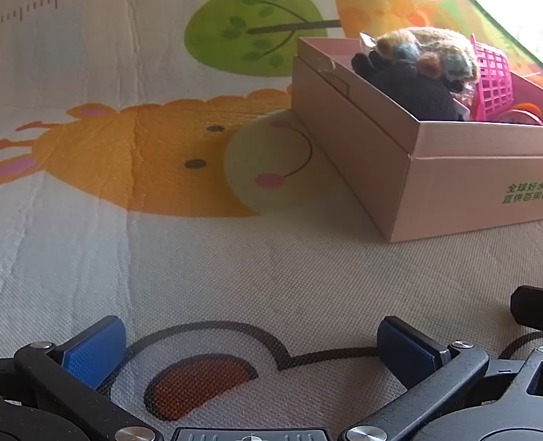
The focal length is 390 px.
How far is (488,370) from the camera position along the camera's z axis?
84 millimetres

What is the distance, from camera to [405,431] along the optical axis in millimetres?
63

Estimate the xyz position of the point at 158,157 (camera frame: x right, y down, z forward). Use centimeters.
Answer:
(-8.0, -4.5, 27.1)

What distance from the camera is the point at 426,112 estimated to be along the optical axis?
0.213 meters

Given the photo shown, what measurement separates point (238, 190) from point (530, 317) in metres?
0.178

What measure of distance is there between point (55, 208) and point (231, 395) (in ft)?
0.508

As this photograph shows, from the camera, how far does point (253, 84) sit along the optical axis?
396mm

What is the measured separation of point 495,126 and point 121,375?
20.6cm

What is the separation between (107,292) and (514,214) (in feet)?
0.773

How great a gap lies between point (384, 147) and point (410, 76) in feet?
0.210

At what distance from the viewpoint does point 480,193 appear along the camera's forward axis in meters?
0.194

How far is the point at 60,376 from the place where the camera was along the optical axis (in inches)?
2.89

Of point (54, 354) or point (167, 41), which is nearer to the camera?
point (54, 354)

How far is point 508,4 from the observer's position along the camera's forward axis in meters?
1.976

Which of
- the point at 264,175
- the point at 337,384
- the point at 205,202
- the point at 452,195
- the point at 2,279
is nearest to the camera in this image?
the point at 337,384

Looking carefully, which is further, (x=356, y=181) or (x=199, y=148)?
(x=199, y=148)

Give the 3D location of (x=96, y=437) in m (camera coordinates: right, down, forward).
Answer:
(-0.031, 0.039, 0.058)

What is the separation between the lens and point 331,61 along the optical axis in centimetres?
24.5

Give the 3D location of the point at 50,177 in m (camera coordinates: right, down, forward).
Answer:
(-0.149, -0.030, 0.234)

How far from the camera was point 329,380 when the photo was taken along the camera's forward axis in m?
0.139

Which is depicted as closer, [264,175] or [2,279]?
[2,279]

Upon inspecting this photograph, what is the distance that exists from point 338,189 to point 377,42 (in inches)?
3.94

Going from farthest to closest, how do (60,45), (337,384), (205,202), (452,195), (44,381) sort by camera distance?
(60,45) > (205,202) > (452,195) > (337,384) > (44,381)
